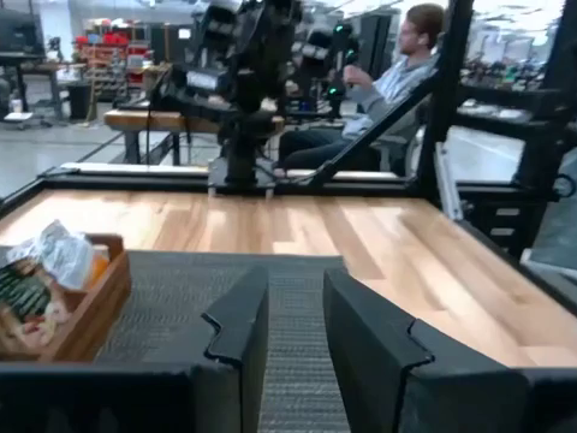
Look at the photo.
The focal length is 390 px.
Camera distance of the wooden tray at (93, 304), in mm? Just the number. 319
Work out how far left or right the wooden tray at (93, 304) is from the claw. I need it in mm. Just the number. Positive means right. -155
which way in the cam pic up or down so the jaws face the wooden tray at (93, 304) down
